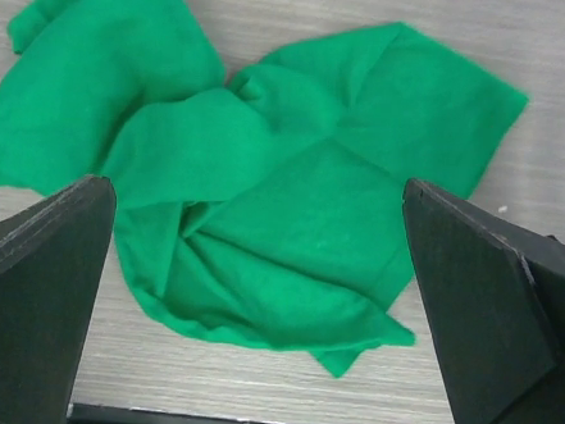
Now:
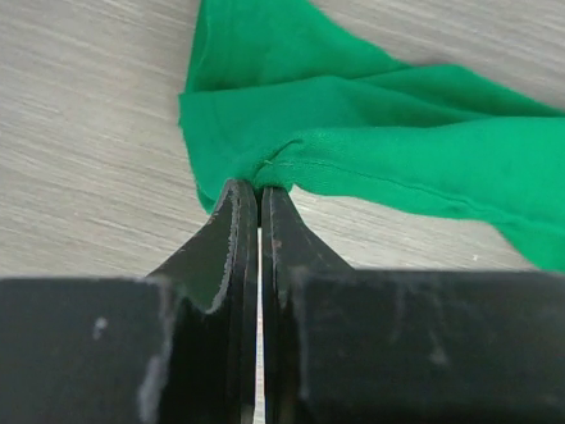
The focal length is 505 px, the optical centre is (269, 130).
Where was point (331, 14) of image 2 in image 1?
[196, 14]
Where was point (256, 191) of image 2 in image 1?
on the gripper
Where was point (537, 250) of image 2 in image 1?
hidden
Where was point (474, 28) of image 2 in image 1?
[325, 6]
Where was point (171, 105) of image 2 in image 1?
hidden
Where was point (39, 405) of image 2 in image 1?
on the gripper
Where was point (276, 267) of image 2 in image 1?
on the gripper
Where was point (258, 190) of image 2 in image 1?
on the gripper
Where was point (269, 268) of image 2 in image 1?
on the gripper
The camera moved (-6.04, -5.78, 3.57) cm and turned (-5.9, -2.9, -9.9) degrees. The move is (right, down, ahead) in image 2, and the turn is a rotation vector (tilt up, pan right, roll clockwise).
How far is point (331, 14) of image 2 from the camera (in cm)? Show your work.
In image 1: (196, 14)
Lens distortion: small
With the camera's turn undone = (196, 14) rotated by (5.9, 2.9, 9.9) degrees = (246, -50)
Parallax in x = 246 - 331 = -85 px
Pixels from centre = 246 - 269 = -23 px
Depth = (focal length × move right - pixels from centre × move ahead) / parallax = (505 × (-6.04) - (-23) × 3.57) / (-85) = (-3050.2 - (-82.11)) / (-85) = -2968.09 / (-85) = 34.9 cm
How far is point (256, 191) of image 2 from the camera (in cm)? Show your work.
In image 1: it moves with the camera, so can't triangulate
Estimated depth ≈ 13.1 cm
